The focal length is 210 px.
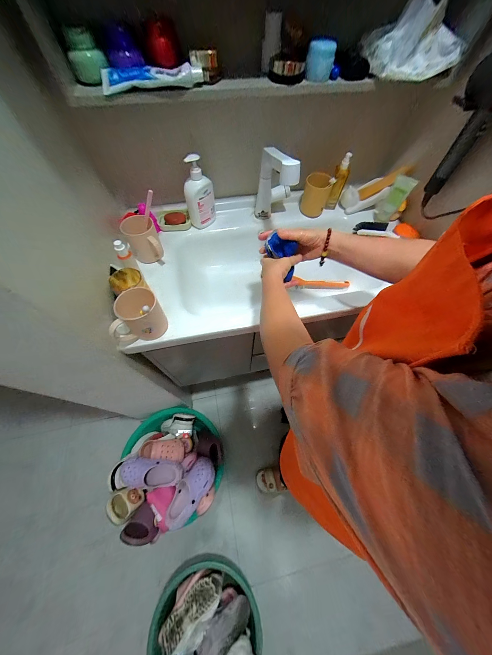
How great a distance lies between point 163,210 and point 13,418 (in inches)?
55.73

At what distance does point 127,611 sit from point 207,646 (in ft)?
1.54

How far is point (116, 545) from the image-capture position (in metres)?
1.03

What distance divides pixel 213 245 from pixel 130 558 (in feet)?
4.87

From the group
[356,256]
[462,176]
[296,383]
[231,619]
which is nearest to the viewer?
[296,383]

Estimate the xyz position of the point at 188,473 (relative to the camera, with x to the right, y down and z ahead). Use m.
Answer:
(-0.243, 0.618, 0.901)

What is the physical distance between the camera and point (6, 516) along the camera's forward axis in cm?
110.1

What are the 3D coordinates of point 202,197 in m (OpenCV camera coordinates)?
(-0.122, -0.363, 0.595)

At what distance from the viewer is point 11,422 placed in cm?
116.3

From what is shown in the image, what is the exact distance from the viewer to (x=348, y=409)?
0.12m

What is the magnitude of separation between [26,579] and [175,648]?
0.79m

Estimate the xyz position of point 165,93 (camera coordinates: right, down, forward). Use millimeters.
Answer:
(-150, -437, 397)

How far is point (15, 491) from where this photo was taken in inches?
44.56

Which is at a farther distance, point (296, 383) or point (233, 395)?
point (233, 395)

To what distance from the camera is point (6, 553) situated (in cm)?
105.7

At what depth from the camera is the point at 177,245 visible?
0.65m

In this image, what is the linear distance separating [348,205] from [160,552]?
1702mm

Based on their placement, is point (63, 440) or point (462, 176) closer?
point (462, 176)

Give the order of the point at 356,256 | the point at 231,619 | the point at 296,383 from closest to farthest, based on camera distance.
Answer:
the point at 296,383 < the point at 356,256 < the point at 231,619

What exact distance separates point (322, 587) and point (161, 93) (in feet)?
6.18

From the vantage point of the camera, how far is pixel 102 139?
468 millimetres

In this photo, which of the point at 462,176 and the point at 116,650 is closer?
the point at 462,176

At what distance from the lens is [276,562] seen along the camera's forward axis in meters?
1.07
